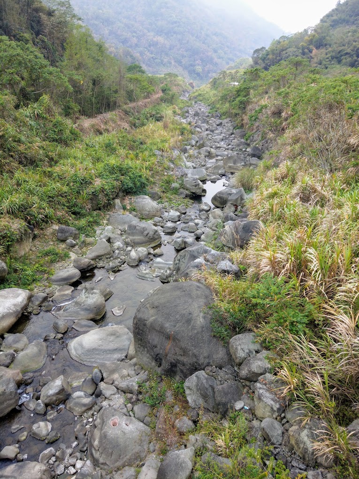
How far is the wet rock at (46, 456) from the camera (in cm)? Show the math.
Opposite edges: (39, 462), (53, 448)
True span ≈ 29.5 cm
Apparent span = √((53 - 39)² + (462 - 448)²) = 20 px
Focal length ≈ 270 px
Distance = focal length × true span / apparent span = 270 × 29.5 / 20 = 398.2 cm
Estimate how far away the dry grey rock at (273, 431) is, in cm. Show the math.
Opposite edges: (271, 418), (271, 444)
True span ≈ 33.2 cm
Apparent span = 444 - 418 = 26 px
Distance = focal length × true span / apparent span = 270 × 33.2 / 26 = 344.8 cm
